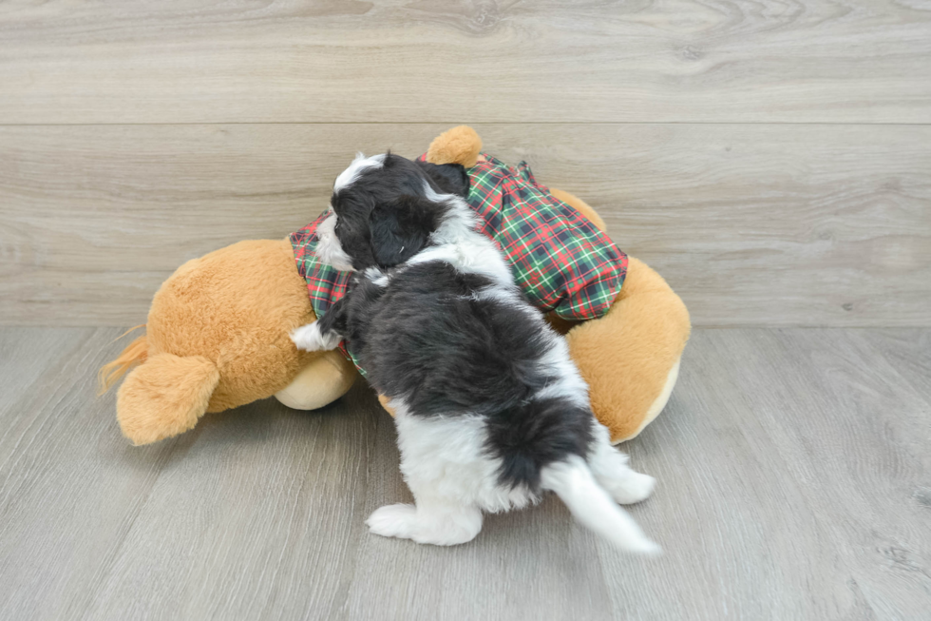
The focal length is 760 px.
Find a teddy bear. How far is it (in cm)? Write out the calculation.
Position in the image: (271, 301)
Edge pixels: (100, 373), (689, 320)
Size in the image = sqrt((689 - 100)^2 + (373 - 320)^2) = 591 px
Physical size: about 49.6 cm
Distance from the camera = focal length * physical size / size in the image = 760 * 49.6 / 591 = 63.8 cm
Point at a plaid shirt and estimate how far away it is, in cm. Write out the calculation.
Position in the image: (524, 240)
Edge pixels: (294, 248), (624, 254)
Size in the image = sqrt((624 - 294)^2 + (254 - 248)^2) = 330 px
Physical size: about 27.9 cm
Distance from the camera = focal length * physical size / size in the image = 760 * 27.9 / 330 = 64.3 cm
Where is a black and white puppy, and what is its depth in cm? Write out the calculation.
Position in the image: (463, 364)
Edge pixels: (349, 167), (628, 550)
Size in the image = sqrt((628 - 349)^2 + (550 - 167)^2) = 474 px
Physical size: about 33.5 cm
Distance from the camera = focal length * physical size / size in the image = 760 * 33.5 / 474 = 53.7 cm
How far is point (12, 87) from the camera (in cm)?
73.8
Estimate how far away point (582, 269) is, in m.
0.629
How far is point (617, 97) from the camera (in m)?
0.743
